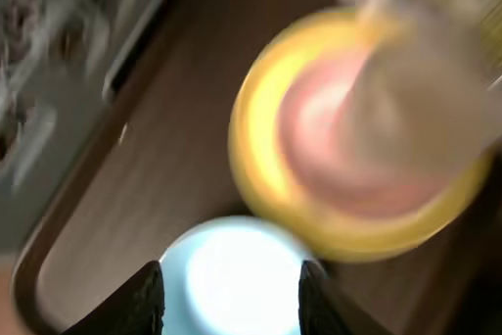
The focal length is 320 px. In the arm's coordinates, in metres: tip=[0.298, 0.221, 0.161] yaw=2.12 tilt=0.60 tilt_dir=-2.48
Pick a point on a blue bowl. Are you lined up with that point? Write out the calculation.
Blue bowl: at (235, 280)
Going straight down, the gripper lands at: (242, 251)
Gap right in the picture ≈ -0.005 m
Gap up in the picture ≈ -0.022 m
Picture right, in the arm's axes = (cos(yaw), sin(yaw)) = (cos(2.12), sin(2.12)) = (-0.522, 0.853)
Picture up, in the arm's axes = (-sin(yaw), cos(yaw)) = (-0.853, -0.522)
Move = gap right · picture right + gap up · picture up = -0.005 · (-0.522, 0.853) + (-0.022) · (-0.853, -0.522) = (0.021, 0.007) m
Target = tip + move = (0.298, 0.221) + (0.021, 0.007) = (0.319, 0.228) m
Length of the move = √(0.021² + 0.007²) = 0.022 m
Lined up (within 0.02 m)? 0.022 ≥ 0.02, so no
